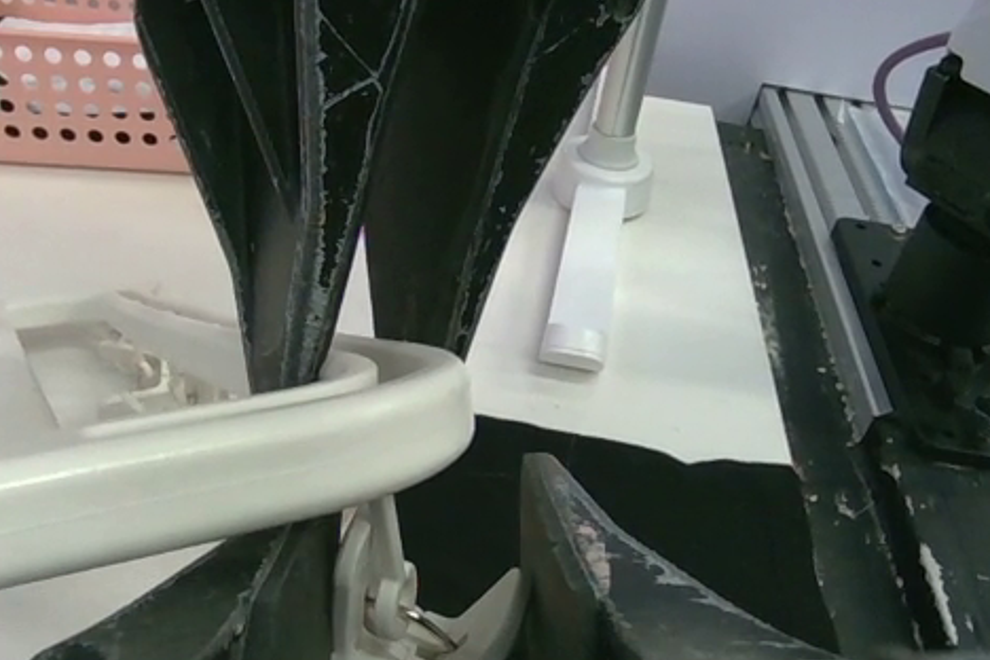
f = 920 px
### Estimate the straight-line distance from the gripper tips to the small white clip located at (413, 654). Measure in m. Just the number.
0.029

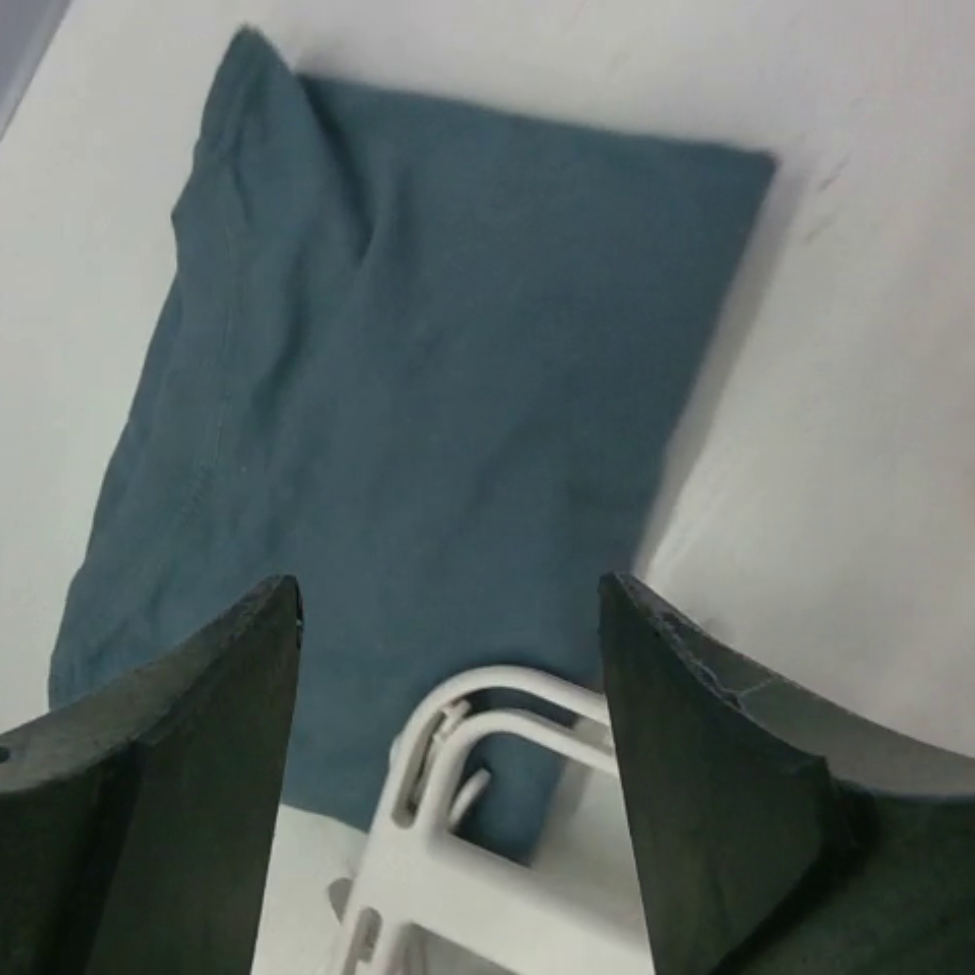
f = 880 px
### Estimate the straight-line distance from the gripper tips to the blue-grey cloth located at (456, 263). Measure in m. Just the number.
0.148

